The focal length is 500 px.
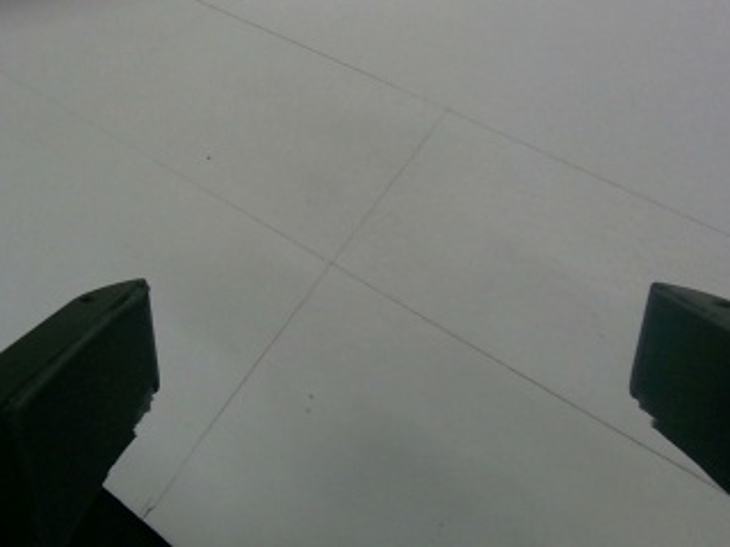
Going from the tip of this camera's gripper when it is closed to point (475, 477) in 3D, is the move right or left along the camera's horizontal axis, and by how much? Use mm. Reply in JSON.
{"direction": "right", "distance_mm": 31}

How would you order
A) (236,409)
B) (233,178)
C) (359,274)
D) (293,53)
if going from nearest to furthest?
1. (236,409)
2. (359,274)
3. (233,178)
4. (293,53)

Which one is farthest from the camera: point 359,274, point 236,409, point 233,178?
point 233,178

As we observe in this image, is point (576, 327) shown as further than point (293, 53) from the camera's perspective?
No

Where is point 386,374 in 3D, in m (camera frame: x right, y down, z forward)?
(0.007, 0.036, 0.176)

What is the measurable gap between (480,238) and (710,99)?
13.0 cm

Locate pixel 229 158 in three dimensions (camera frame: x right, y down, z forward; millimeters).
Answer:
(-60, -51, 217)

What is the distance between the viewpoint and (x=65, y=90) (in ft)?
0.776

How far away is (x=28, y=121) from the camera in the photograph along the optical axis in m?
0.228

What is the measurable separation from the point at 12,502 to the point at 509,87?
23.5 centimetres

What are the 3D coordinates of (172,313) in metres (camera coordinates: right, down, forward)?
(-0.074, 0.015, 0.186)

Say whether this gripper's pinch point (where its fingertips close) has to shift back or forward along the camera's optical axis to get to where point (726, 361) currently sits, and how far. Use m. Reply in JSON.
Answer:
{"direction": "back", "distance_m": 0.035}

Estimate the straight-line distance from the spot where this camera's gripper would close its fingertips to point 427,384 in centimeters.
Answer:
7.1

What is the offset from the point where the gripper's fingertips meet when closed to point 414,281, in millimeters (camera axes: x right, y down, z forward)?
(14, -3, 78)

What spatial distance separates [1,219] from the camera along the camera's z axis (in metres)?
0.205

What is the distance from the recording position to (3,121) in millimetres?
228

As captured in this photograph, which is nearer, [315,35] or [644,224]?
[644,224]

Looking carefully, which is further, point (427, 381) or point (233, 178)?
point (233, 178)

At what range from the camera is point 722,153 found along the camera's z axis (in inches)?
8.44

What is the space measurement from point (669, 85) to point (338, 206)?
6.43 inches

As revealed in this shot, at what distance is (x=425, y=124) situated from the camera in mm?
223

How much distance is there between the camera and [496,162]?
0.214 m

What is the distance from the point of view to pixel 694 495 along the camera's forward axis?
158mm

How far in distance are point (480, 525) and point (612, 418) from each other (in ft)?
0.188

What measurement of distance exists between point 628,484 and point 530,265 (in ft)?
0.263

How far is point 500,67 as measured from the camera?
0.237m

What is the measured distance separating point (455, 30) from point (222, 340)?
18.8 cm
